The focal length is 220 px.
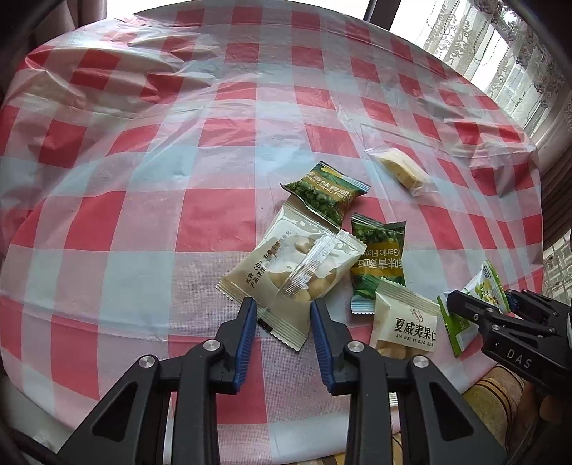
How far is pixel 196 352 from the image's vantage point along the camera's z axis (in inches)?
2.85

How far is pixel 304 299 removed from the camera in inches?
4.84

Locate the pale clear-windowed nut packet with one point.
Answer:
(293, 272)

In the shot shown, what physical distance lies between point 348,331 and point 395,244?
0.081 meters

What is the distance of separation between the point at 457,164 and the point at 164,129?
448 mm

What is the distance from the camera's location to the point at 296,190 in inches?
6.29

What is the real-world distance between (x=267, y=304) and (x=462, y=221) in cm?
25.9

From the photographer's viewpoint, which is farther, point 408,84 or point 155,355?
point 408,84

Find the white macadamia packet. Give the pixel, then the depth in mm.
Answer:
(404, 322), 117 mm

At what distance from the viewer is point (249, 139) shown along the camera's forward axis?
199 mm

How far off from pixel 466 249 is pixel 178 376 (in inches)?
11.07

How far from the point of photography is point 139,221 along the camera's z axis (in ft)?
0.464

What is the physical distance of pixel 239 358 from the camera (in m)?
0.075

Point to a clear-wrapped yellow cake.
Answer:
(402, 171)

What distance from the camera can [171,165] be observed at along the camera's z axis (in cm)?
17.0

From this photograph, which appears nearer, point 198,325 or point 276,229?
point 198,325

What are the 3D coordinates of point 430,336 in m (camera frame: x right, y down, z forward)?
(0.100, 0.060, 0.116)

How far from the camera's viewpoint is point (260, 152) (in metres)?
0.192

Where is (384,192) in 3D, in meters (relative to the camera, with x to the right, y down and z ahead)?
(0.100, -0.053, 0.196)

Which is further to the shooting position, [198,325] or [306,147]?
[306,147]
